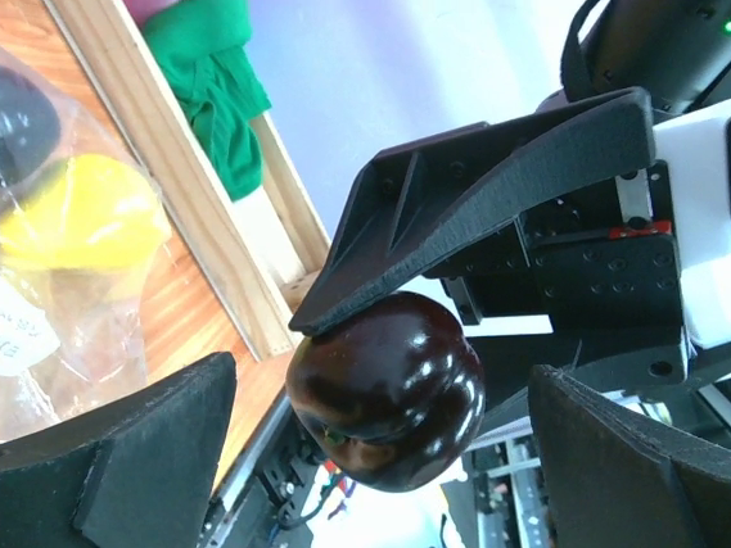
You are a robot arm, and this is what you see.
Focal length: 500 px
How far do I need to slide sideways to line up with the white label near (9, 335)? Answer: Left: 0.137 m.
